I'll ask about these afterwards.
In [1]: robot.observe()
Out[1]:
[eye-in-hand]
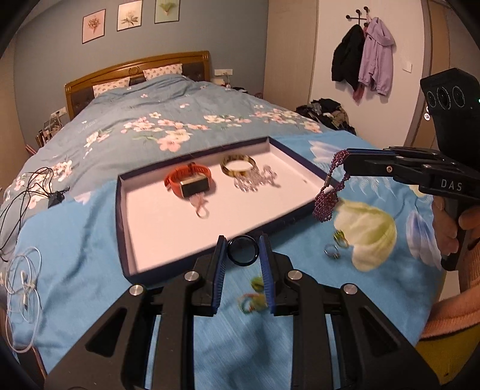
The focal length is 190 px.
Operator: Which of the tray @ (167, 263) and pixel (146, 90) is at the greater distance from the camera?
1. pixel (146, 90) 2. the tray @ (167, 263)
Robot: 1
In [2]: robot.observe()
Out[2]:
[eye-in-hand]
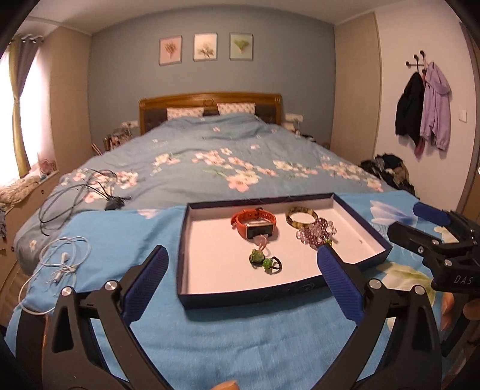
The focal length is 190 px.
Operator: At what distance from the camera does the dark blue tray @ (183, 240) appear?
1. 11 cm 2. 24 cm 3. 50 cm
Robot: 2
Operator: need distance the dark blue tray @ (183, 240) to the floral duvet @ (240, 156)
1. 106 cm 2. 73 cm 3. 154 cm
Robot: 2
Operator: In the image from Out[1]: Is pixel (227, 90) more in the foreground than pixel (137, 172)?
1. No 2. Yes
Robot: 1
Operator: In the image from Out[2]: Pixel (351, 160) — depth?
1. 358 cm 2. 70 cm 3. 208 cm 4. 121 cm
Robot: 3
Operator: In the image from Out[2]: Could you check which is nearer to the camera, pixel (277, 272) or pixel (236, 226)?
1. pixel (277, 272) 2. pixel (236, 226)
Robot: 1
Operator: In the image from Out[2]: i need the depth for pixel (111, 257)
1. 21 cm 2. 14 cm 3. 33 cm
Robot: 1
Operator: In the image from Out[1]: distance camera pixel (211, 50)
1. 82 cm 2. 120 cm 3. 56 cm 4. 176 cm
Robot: 4
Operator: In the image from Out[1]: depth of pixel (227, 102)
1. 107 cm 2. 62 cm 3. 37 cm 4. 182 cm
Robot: 1
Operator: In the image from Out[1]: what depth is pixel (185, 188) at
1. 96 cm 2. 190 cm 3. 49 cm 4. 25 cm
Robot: 4
